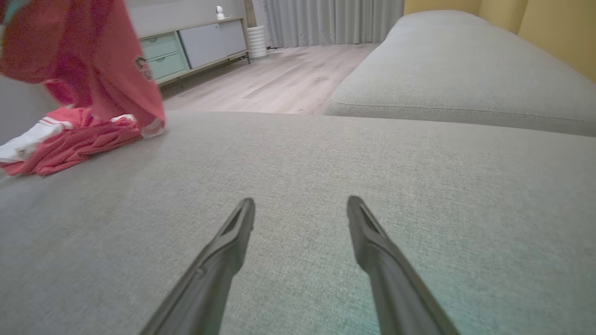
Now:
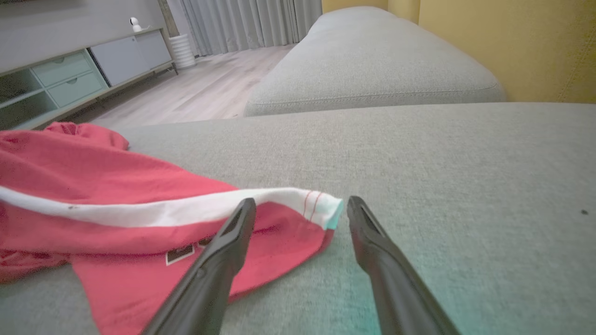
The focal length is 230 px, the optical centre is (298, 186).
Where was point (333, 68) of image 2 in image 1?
[429, 75]
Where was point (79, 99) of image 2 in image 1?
[163, 77]
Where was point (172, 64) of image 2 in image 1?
[246, 53]
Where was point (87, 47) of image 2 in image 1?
[177, 30]
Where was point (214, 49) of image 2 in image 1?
[285, 42]
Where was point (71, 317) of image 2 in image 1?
hidden
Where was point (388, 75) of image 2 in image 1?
[495, 90]
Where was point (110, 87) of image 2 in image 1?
[190, 69]
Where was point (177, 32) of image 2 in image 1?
[254, 23]
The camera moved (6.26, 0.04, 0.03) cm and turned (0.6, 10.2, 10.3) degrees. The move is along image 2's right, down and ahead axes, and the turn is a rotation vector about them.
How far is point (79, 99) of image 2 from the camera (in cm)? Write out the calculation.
In image 1: (163, 77)
Lens distortion: too large to triangulate
Depth ≈ 167.5 cm
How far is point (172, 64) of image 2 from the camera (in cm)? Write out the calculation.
In image 1: (246, 53)
Lens distortion: small
With the camera's turn undone = (246, 53) rotated by (-0.6, -10.2, -10.3) degrees = (176, 63)
Disparity in x = 176 - 172 = 4 px, too small to triangulate
Depth ≈ 258.8 cm
